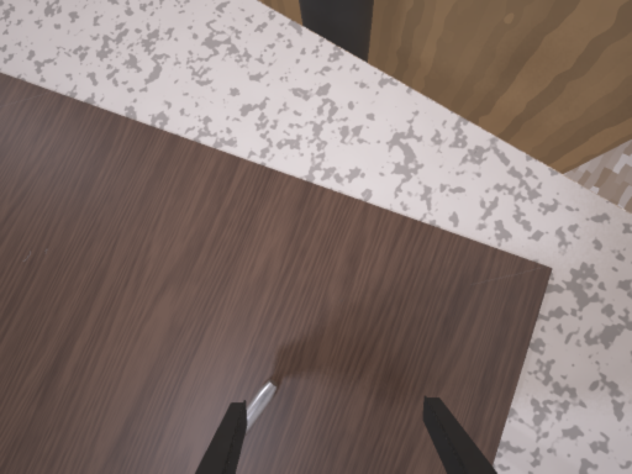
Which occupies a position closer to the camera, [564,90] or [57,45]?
[57,45]

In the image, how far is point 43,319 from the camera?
189mm

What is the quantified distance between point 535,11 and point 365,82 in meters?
0.363

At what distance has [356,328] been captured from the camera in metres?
0.171

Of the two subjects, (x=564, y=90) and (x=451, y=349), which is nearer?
(x=451, y=349)

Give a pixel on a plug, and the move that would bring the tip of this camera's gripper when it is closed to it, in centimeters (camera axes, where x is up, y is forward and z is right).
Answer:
(259, 403), offset (-0.7, 1.8, -3.8)

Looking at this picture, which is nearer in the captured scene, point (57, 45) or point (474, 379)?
point (474, 379)

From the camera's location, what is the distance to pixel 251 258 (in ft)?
0.600

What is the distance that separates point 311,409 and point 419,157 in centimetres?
15.6

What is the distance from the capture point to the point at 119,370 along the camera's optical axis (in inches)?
7.07

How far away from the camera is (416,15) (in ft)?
1.634

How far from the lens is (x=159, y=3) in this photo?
22.0 centimetres

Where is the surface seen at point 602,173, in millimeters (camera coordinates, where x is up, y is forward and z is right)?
(181, 881, 819)

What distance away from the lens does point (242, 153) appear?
196mm

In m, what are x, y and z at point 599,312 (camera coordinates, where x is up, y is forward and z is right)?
(-0.040, 0.163, 0.150)

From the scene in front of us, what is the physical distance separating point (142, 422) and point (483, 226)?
22.2cm

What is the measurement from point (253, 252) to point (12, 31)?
251 mm

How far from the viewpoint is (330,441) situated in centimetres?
16.3
